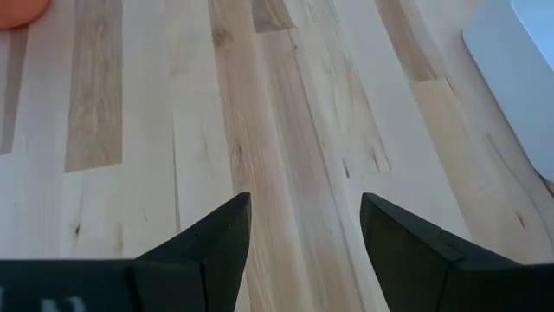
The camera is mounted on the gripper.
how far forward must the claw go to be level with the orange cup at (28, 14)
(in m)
Around 0.204 m to go.
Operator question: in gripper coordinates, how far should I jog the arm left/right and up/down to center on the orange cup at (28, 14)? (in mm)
It's 256 mm left and 92 mm up in the gripper's frame.
